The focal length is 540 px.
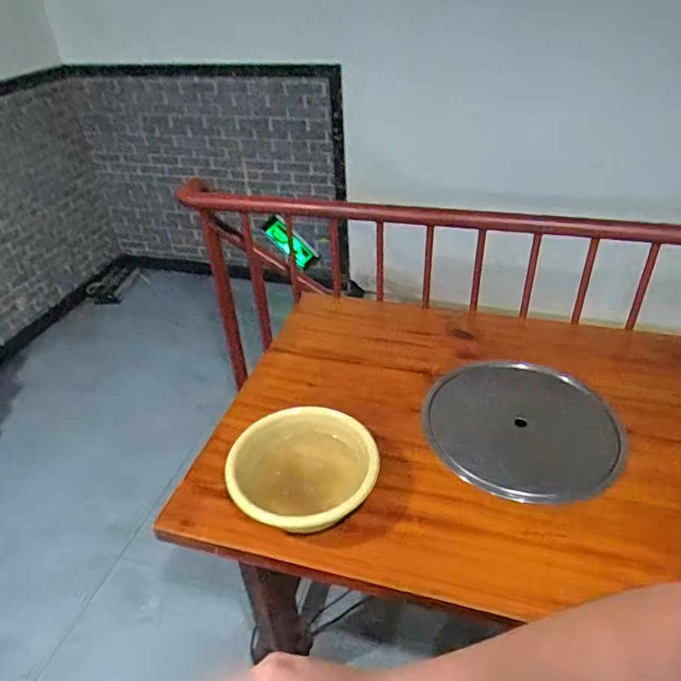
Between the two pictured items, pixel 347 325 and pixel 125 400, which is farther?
pixel 125 400

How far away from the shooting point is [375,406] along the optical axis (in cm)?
119.8

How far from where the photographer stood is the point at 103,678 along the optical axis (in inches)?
61.36

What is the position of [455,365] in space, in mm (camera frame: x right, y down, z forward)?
(286, 62, 1352)

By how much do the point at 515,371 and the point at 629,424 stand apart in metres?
0.28

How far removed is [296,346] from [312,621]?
0.75m

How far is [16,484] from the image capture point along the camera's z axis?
235.0 cm

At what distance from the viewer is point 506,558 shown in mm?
891

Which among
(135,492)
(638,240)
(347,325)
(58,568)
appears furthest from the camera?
(135,492)

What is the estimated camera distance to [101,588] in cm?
182.3

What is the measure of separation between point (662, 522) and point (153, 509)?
166.5 centimetres

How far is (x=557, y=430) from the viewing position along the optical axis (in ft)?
3.75

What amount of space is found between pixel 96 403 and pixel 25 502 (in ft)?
1.78

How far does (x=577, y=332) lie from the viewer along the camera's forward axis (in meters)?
1.47

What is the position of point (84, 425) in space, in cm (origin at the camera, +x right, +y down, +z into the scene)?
(-119.1, 39.6, 253.0)

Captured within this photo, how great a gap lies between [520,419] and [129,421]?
193.3 cm

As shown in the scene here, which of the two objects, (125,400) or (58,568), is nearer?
(58,568)

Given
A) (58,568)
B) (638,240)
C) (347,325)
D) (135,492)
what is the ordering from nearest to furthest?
(347,325), (638,240), (58,568), (135,492)

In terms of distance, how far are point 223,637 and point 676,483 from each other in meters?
1.21

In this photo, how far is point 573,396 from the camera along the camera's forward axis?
1223mm

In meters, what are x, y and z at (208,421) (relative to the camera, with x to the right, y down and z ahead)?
(-0.581, 0.359, 2.400)

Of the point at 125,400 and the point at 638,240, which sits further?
the point at 125,400

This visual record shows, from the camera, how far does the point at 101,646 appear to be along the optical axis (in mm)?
1650
